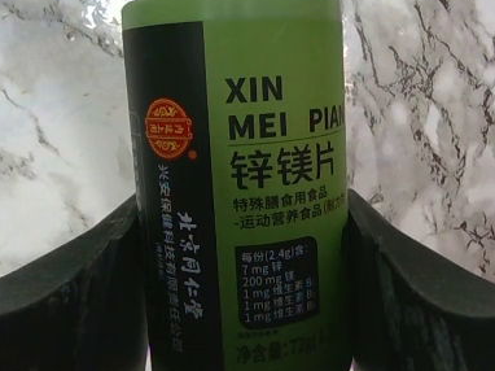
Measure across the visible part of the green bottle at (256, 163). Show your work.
Real size ≈ 4.5 cm
Edge pixels: (136, 170), (345, 159)
Apparent size = √((345 - 136)² + (170 - 159)²) = 209 px
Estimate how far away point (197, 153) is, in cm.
9.6
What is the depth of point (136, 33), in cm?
10.1
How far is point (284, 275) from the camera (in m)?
0.101
